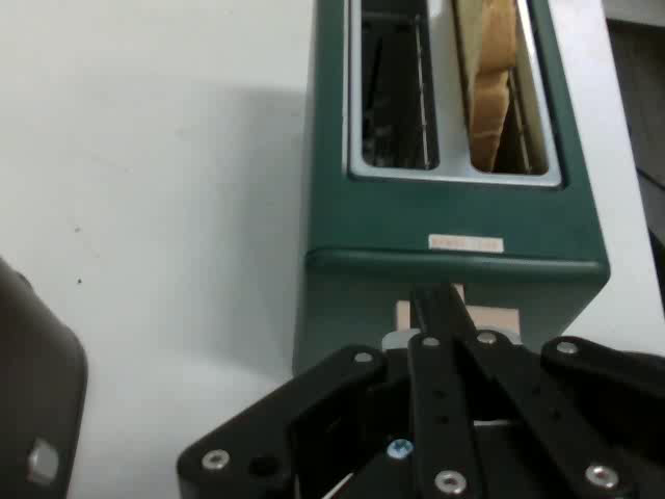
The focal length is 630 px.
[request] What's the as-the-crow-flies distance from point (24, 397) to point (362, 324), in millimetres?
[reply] About 169 mm.
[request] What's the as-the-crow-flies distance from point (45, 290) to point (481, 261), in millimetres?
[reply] About 299 mm.
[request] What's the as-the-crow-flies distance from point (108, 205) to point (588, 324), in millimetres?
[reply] About 349 mm.
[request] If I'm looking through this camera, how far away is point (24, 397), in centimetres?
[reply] About 31.1 cm.
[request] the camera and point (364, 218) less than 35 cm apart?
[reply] Yes.
